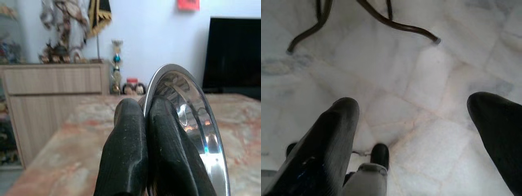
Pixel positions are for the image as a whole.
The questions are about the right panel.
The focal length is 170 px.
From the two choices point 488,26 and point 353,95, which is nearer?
point 353,95

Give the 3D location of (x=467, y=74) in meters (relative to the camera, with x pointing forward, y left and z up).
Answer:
(0.671, -0.313, 0.091)

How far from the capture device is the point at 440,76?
668 millimetres

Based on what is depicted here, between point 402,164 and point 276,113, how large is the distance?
1.748ft

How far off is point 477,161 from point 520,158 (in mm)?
658

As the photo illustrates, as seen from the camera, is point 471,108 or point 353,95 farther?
point 353,95

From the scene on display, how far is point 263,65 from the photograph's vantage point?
2.278 ft

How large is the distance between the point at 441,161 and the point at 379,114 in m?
0.292

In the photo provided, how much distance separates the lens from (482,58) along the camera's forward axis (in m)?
0.687

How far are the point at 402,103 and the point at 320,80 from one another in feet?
1.134

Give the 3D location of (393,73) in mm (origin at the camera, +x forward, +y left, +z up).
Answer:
(672, -6, 97)

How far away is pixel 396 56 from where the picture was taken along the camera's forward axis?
68.3 centimetres

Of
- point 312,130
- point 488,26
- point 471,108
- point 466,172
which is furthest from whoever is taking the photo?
point 488,26

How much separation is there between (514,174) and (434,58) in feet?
2.143

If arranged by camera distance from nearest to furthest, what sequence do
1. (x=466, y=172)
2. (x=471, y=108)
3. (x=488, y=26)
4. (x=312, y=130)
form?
(x=312, y=130), (x=471, y=108), (x=466, y=172), (x=488, y=26)

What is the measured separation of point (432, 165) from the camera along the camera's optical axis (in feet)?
2.031

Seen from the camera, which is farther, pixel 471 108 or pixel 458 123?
pixel 458 123

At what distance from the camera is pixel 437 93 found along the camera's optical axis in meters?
0.657

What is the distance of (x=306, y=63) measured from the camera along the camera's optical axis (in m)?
0.685

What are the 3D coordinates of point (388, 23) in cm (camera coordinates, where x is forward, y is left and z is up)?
(53.7, 0.9, 24.1)

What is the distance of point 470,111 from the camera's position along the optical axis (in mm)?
99

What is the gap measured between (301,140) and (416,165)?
2.038 ft

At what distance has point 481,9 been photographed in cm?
76.5
